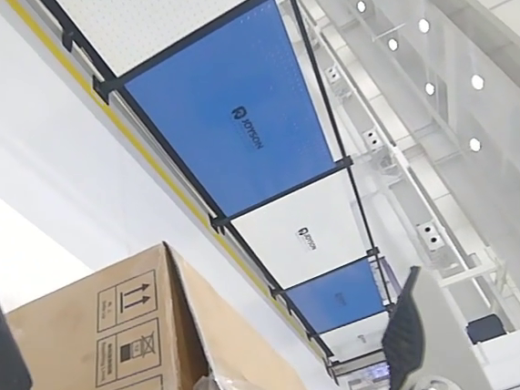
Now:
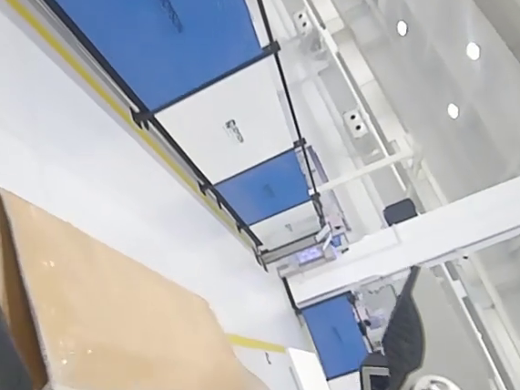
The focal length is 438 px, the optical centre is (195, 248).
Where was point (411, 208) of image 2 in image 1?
[497, 325]
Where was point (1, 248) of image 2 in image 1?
[170, 285]
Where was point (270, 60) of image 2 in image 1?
[342, 173]
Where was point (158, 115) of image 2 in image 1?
[234, 221]
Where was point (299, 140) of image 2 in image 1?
[372, 249]
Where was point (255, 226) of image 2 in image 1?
[326, 335]
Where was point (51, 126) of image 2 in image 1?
[139, 225]
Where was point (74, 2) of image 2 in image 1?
[166, 122]
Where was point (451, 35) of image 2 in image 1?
out of view
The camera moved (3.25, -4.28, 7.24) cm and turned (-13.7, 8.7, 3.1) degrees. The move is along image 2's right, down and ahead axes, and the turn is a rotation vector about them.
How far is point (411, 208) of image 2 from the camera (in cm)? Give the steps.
In image 1: (497, 325)
Lens distortion: too large to triangulate
Depth ≈ 757.4 cm
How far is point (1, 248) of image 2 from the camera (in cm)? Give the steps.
In image 1: (170, 285)
Lens distortion: small
Corrected for the turn = (170, 285) rotated by (13.7, -8.7, -3.1) degrees = (101, 182)
Parallax in x = 101 − 1 = 100 px
Pixels from centre = 101 − 195 = -94 px
Depth = (focal length × move right − pixels from centre × move ahead) / parallax = (438 × 3.25 − (-94) × 7.24) / 100 = (1423.5 − (-680.56)) / 100 = 2104.06 / 100 = 21.0 cm
